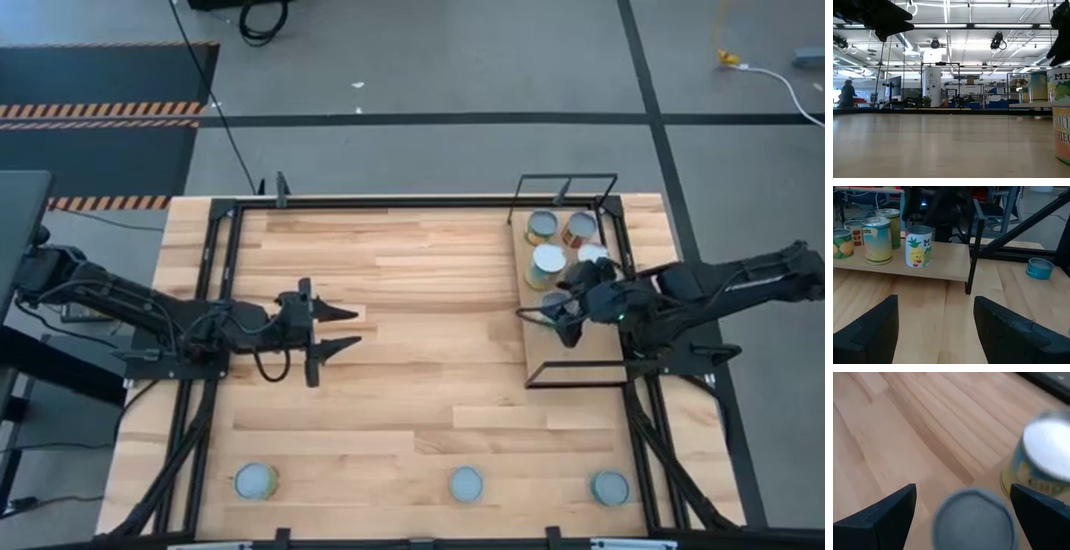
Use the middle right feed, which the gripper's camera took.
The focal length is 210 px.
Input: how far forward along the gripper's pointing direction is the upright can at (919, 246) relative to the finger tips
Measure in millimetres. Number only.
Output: 365
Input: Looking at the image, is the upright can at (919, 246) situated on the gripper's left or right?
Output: left
